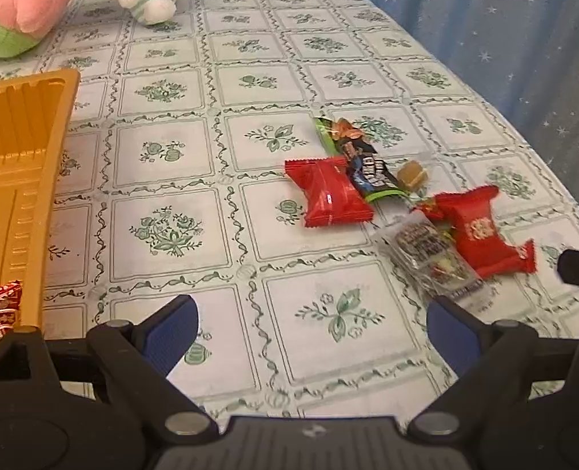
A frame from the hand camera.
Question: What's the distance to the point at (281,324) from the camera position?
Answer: 26.2 cm

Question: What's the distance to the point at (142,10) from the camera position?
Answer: 47.3 cm

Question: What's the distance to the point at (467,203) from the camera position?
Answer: 28.3 cm

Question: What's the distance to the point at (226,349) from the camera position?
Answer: 24.8 cm

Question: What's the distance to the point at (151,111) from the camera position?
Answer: 37.8 cm

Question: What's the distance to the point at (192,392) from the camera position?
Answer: 22.8 cm

